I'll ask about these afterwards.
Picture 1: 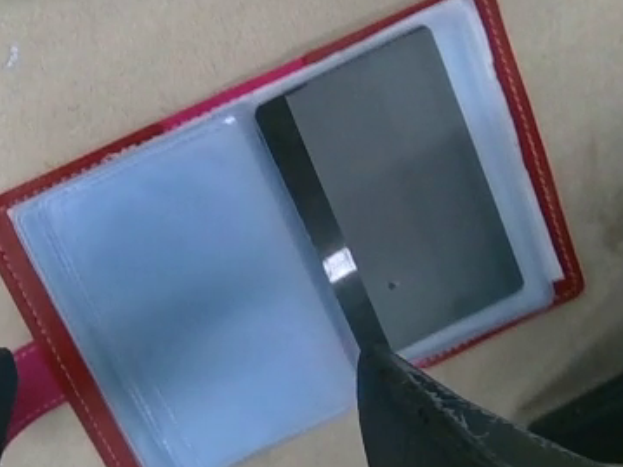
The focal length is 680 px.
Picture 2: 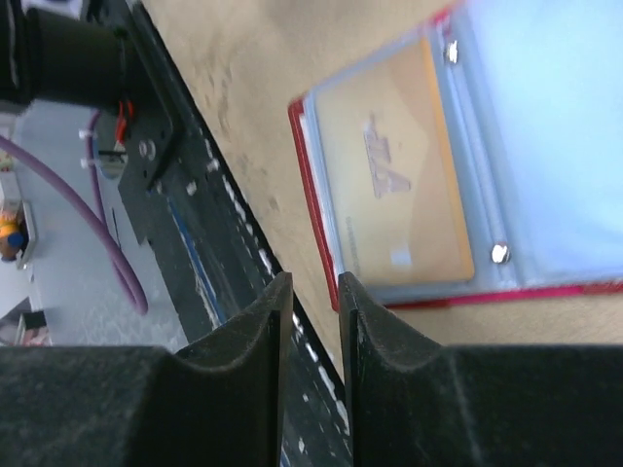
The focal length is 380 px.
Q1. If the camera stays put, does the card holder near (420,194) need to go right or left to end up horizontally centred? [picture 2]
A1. left

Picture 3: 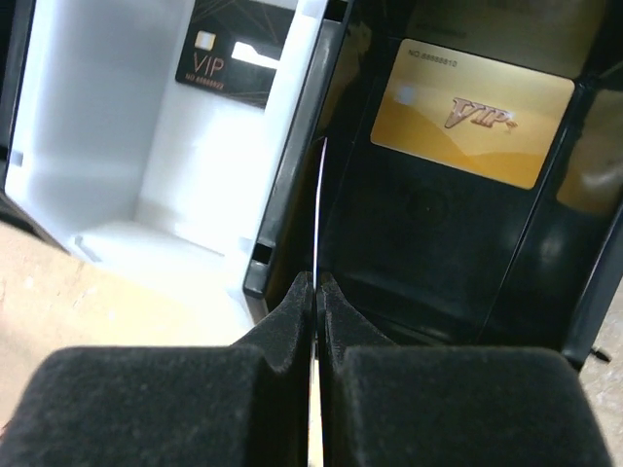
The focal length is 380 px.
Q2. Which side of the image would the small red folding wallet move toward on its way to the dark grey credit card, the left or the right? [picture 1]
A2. right

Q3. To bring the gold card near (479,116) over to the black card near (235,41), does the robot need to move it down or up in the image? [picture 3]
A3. up

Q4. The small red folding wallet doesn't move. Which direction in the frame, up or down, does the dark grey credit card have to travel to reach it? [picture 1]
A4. down

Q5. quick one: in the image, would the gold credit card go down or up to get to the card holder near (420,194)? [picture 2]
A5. down

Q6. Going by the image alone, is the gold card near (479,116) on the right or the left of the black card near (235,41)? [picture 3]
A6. right

